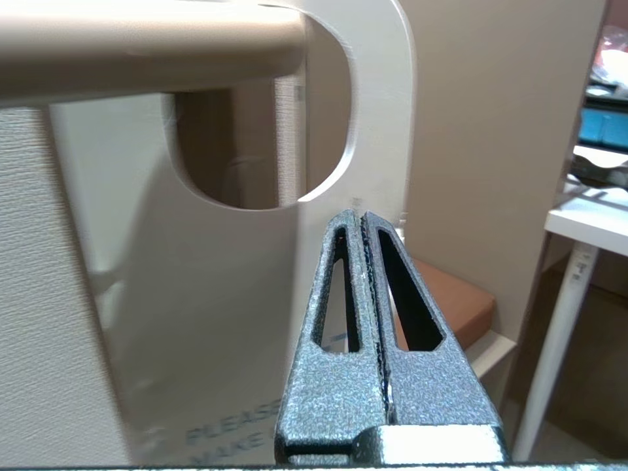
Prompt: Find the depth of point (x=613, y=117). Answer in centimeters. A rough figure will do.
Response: Estimated at 100 centimeters.

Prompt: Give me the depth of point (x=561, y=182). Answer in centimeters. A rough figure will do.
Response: I'd say 72 centimeters.

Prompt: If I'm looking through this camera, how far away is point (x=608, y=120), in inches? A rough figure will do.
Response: It's about 40 inches away.

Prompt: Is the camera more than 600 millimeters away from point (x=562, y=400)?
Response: Yes.

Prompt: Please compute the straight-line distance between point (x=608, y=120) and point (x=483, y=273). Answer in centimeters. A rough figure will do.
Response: Roughly 52 centimeters in a straight line.

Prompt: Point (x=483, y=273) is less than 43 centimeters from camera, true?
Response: No.

